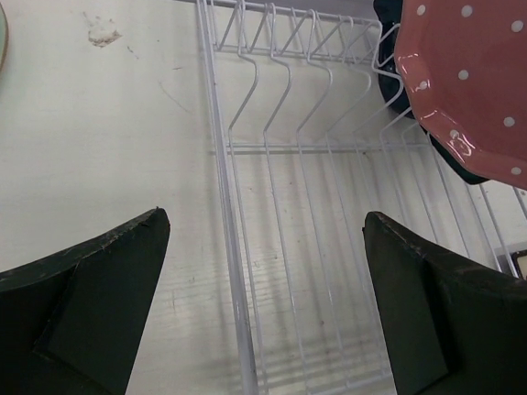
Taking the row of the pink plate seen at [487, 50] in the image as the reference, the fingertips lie below it.
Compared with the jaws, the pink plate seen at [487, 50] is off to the right.
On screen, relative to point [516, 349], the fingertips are higher.
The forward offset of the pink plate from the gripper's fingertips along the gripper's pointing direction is 12 cm.
